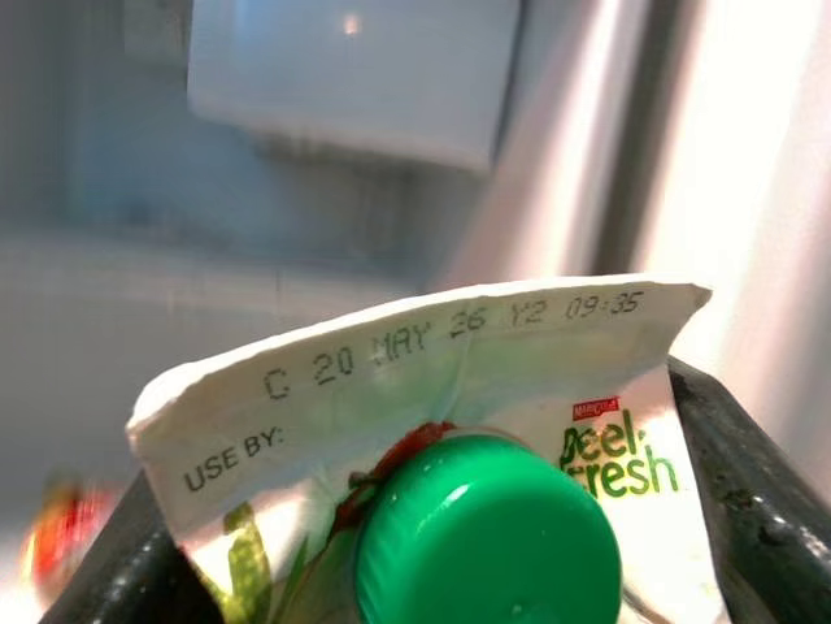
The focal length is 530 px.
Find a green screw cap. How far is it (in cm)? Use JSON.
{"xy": [488, 545], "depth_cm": 5.9}
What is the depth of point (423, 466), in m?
0.064
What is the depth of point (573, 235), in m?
0.263
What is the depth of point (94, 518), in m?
0.282
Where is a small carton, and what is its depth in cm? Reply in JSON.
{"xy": [442, 416], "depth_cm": 6.9}
